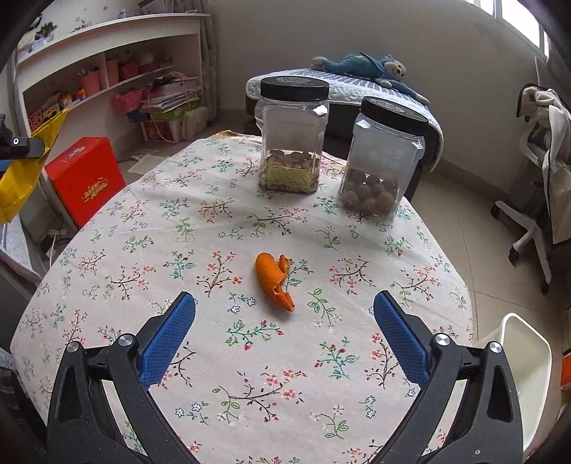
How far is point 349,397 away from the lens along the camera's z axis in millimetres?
150

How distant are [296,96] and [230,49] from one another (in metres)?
1.15

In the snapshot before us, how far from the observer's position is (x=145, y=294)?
20.6 centimetres

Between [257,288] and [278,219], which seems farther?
[278,219]

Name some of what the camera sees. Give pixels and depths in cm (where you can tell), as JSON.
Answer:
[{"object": "round tabletop", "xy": [228, 221], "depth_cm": 28.6}, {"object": "white bin", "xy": [525, 364]}, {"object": "orange peel", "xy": [273, 280], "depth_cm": 20.7}]

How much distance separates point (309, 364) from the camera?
17.3cm

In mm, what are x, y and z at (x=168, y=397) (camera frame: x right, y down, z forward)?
(-107, 149, 137)

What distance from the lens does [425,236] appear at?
1.009 ft

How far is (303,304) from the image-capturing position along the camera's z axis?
21.4 centimetres

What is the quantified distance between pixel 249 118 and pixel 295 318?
1.27m

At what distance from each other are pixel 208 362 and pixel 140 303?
10.3 centimetres

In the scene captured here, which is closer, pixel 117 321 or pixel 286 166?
pixel 117 321

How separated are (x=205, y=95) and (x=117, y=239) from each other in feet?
3.79

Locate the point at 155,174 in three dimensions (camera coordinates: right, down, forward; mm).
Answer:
(-260, -118, 371)

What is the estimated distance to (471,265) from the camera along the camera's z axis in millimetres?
567

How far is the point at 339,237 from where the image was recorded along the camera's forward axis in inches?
10.79

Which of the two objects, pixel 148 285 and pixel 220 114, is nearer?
pixel 148 285

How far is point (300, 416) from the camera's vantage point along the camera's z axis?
13.9 centimetres
